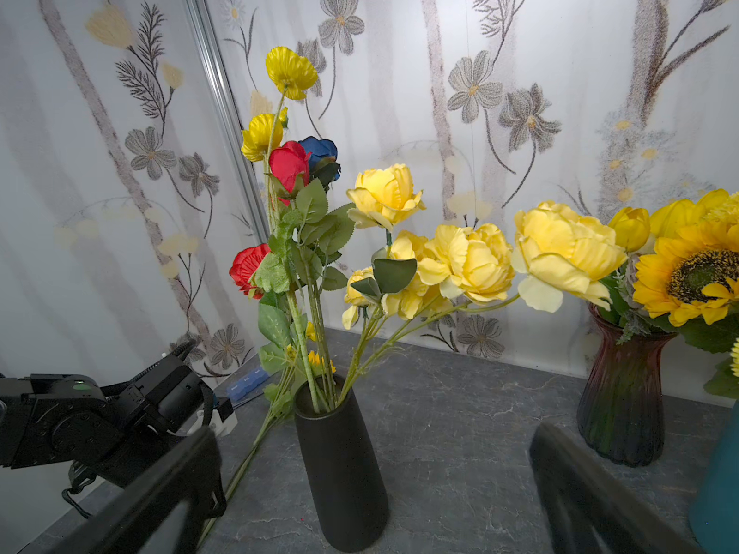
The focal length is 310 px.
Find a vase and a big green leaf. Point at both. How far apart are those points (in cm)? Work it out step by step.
Vase: pixel (349, 493), depth ≈ 37.2 cm
Big green leaf: pixel (392, 272), depth ≈ 22.5 cm
Difference across the image ≈ 25.0 cm
Depth difference = 37.2 − 22.5 = 14.7 cm
Distance = √(difference across the image² + depth difference²) = √(25.0² + 14.7²) = 29.0 cm
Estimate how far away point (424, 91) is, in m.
0.583
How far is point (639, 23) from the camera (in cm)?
42.3
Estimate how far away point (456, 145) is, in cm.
59.2
